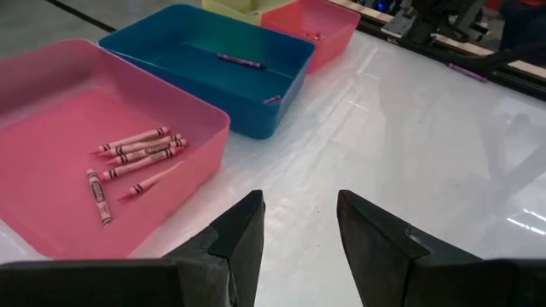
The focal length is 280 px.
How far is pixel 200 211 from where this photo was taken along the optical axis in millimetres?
285

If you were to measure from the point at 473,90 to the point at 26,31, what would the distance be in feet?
7.022

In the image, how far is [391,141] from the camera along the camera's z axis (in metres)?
0.415

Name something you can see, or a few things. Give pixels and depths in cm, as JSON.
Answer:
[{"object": "pink tray", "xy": [51, 162], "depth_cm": 29.4}]

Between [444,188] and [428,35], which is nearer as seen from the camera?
[444,188]

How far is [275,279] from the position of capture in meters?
0.250

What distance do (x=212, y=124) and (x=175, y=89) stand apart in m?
0.056

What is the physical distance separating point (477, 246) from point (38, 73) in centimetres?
56.0

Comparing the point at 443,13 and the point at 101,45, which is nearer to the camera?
the point at 101,45

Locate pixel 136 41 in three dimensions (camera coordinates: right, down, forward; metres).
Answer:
(-0.227, -0.189, 0.451)

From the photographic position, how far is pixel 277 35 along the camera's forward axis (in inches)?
18.02

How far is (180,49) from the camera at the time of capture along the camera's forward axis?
50.7cm

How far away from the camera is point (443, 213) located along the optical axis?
336 mm

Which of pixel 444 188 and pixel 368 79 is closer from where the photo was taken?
pixel 444 188

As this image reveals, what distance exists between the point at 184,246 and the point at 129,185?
0.855 ft

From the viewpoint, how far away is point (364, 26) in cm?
70.2

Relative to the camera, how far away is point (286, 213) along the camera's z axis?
0.985 ft

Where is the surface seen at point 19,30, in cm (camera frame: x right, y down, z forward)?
(-143.1, -70.7, 153.6)
